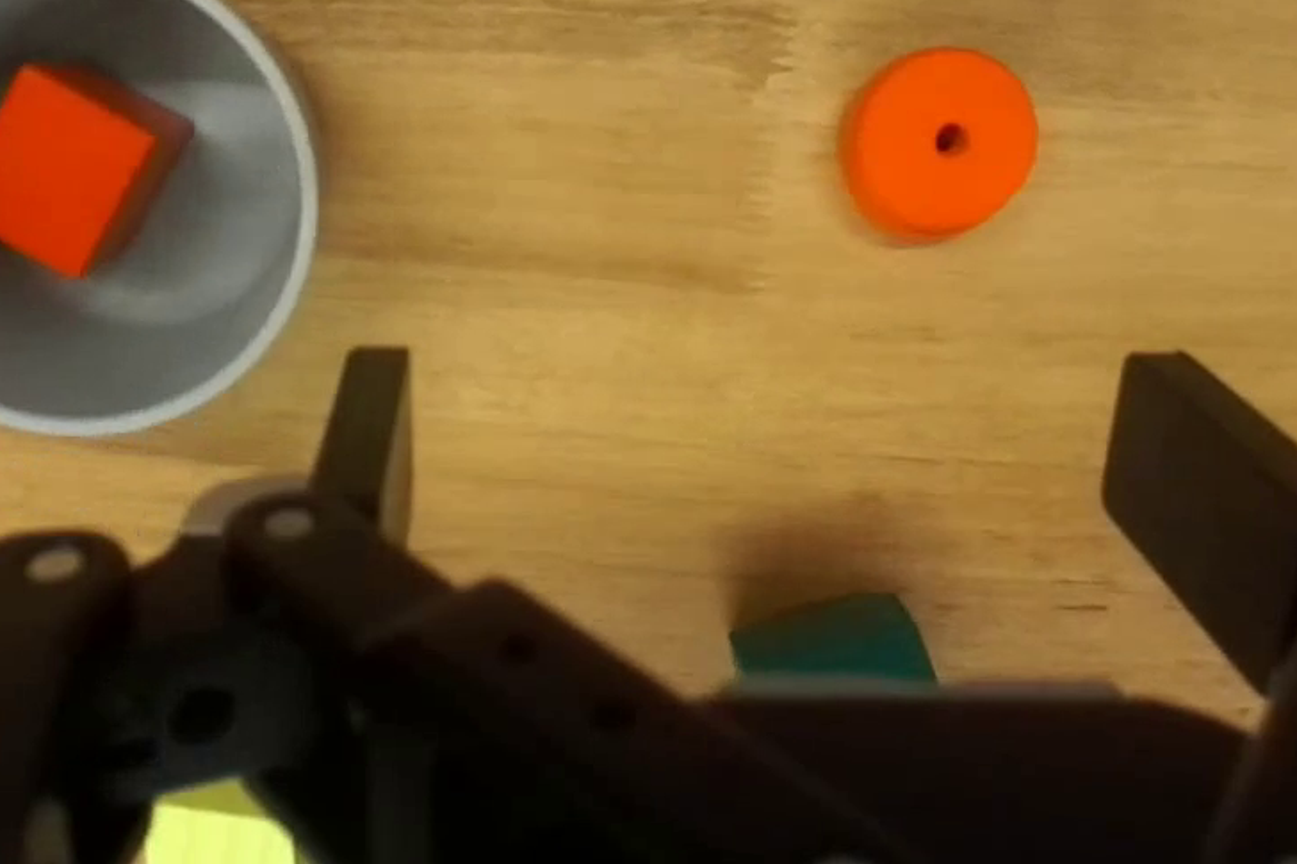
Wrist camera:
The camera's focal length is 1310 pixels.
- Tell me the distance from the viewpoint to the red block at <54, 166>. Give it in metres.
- About 0.244m from the camera.
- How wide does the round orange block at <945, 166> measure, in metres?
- About 0.040m, judging by the image.
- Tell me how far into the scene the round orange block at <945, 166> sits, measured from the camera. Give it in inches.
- Estimated at 10.4in.
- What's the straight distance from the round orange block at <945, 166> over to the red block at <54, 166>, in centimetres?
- Around 17.4cm.
